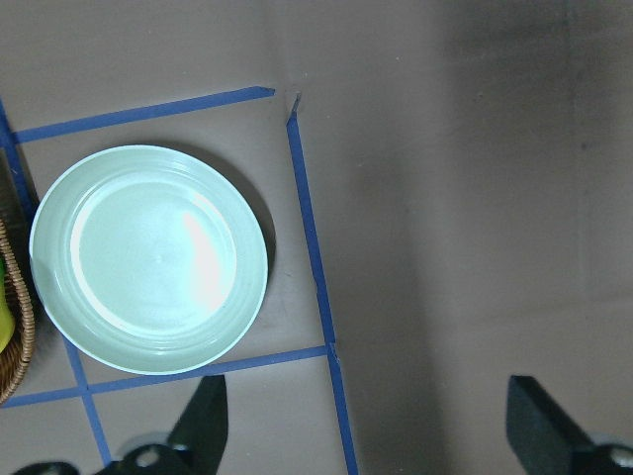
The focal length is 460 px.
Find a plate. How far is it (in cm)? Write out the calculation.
Position in the image: (148, 249)
Edges: (31, 259), (266, 259)
Apparent span = 266 − 31 = 235 px
Actual span ≈ 19.6 cm
Depth = focal length × actual span ÷ apparent span = 460 × 19.6 ÷ 235 = 38.4 cm
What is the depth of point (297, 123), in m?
0.387
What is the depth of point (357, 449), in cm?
46.4
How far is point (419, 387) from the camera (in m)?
0.449
